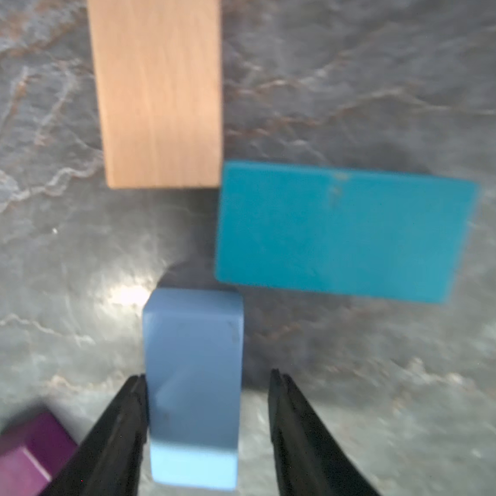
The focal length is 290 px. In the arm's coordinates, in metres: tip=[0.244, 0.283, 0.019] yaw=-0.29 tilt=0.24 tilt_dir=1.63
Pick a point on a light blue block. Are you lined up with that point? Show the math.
Light blue block: at (192, 381)
Spot straight below the gripper: (206, 397)
Error right in the picture ≈ -0.003 m
Error up in the picture ≈ 0.011 m
Picture right, in the arm's axes = (cos(yaw), sin(yaw)) = (cos(-0.29), sin(-0.29)) = (0.958, -0.286)
Picture up, in the arm's axes = (-sin(yaw), cos(yaw)) = (0.286, 0.958)
Move = error right * picture right + error up * picture up = -0.003 * (0.958, -0.286) + 0.011 * (0.286, 0.958) = (0.000, 0.011) m
New position = tip + move = (0.244, 0.283) + (0.000, 0.011) = (0.244, 0.294) m
Length of the move = sqrt(0.000^2 + 0.011^2) = 0.011 m
Lined up (within 0.02 m)? 0.011 < 0.02, so yes
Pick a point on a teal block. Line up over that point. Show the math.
Teal block: at (340, 232)
Spot straight below the gripper: (206, 397)
Error right in the picture ≈ 0.034 m
Error up in the picture ≈ 0.054 m
Picture right, in the arm's axes = (cos(yaw), sin(yaw)) = (cos(-0.29), sin(-0.29)) = (0.958, -0.286)
Picture up, in the arm's axes = (-sin(yaw), cos(yaw)) = (0.286, 0.958)
Move = error right * picture right + error up * picture up = 0.034 * (0.958, -0.286) + 0.054 * (0.286, 0.958) = (0.048, 0.042) m
New position = tip + move = (0.244, 0.283) + (0.048, 0.042) = (0.292, 0.325) m
Length of the move = sqrt(0.048^2 + 0.042^2) = 0.064 m
Lined up already (within 0.02 m)? 0.064 >= 0.02, so no
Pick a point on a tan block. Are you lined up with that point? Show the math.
Tan block: at (158, 80)
Spot straight below the gripper: (206, 397)
Error right in the picture ≈ -0.011 m
Error up in the picture ≈ 0.088 m
Picture right, in the arm's axes = (cos(yaw), sin(yaw)) = (cos(-0.29), sin(-0.29)) = (0.958, -0.286)
Picture up, in the arm's axes = (-sin(yaw), cos(yaw)) = (0.286, 0.958)
Move = error right * picture right + error up * picture up = -0.011 * (0.958, -0.286) + 0.088 * (0.286, 0.958) = (0.015, 0.087) m
New position = tip + move = (0.244, 0.283) + (0.015, 0.087) = (0.259, 0.370) m
Length of the move = sqrt(0.015^2 + 0.087^2) = 0.088 m
Lined up (within 0.02 m)? 0.088 >= 0.02, so no
